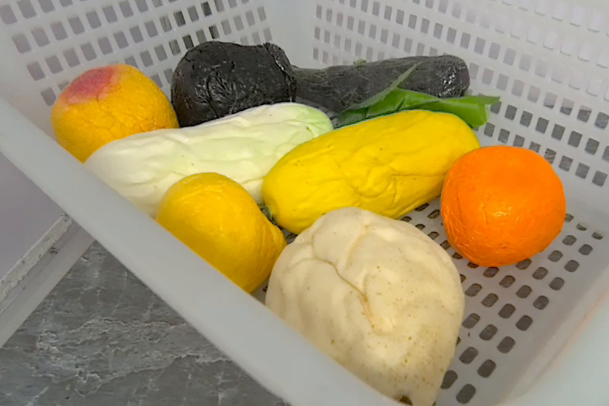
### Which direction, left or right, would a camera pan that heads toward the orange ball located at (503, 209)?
right

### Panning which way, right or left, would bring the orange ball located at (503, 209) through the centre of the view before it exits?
right

